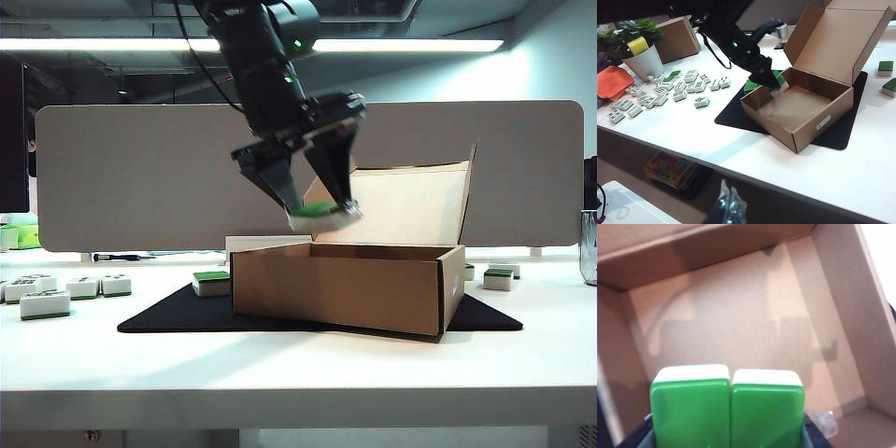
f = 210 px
Distance between point 626,386 and the bare box floor located at 737,326 please
Give it in metres. Tell me briefly. The 3D distance between point 626,386 and the bare box floor located at 737,326 comes to 0.100 metres.
Distance between point 659,403 and point 622,262 please
Give it in metres. Tell me briefly. The 3D distance between point 659,403 and point 622,262 comes to 0.105 metres.
Distance between point 836,337 and point 744,376 please
Give it in metres. Tell me briefly. The 3D distance between point 836,337 and point 744,376 comes to 0.143 metres.
